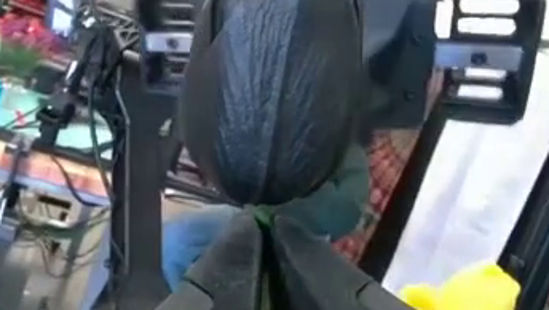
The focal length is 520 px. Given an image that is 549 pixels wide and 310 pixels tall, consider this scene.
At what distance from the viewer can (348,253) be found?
360.4 cm

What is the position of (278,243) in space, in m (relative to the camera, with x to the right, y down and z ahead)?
(0.000, 0.015, 0.089)

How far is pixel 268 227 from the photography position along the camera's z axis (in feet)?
0.32

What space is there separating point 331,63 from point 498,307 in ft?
0.83

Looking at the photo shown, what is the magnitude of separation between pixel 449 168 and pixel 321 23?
307.3 cm

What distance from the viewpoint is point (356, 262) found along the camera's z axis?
11.833 feet

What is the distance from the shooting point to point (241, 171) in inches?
3.63

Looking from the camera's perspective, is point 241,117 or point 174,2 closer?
point 241,117

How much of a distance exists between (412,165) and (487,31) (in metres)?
3.27

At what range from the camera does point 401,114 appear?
224 millimetres

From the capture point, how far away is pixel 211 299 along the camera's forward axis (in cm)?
6.7

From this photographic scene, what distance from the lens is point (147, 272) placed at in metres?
0.45

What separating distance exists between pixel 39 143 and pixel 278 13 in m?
1.50

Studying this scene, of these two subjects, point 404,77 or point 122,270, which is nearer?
point 404,77

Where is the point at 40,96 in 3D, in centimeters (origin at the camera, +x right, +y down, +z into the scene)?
(-82.6, -20.6, 174.6)

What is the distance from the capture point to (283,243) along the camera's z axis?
0.289 ft

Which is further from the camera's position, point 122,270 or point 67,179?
point 67,179

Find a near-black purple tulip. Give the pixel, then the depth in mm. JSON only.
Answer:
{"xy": [273, 75], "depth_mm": 91}
